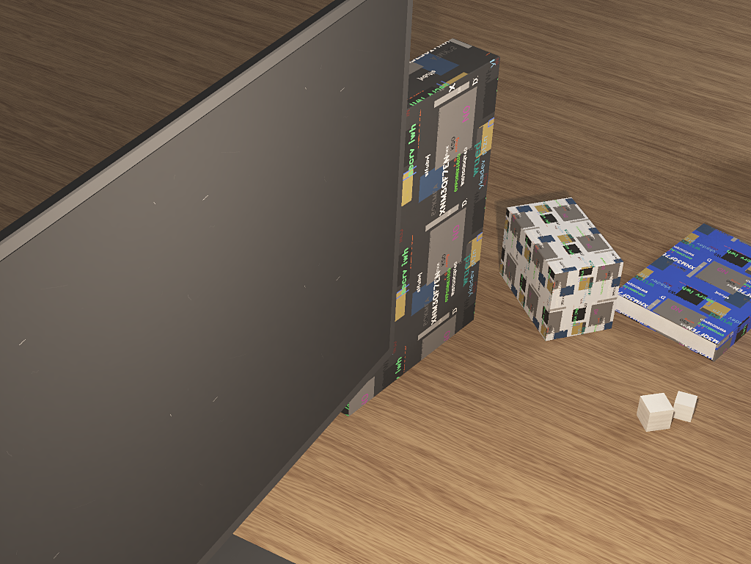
- Tell me the distance between the camera and the box at (x=559, y=268). Answer in m.
= 1.25
- Please report the distance between the lens and the book at (x=694, y=292). Answer in m.
= 1.33
- Which is nearer to us in this shot, the block at (x=655, y=412) or point (x=103, y=528)?
= point (x=103, y=528)
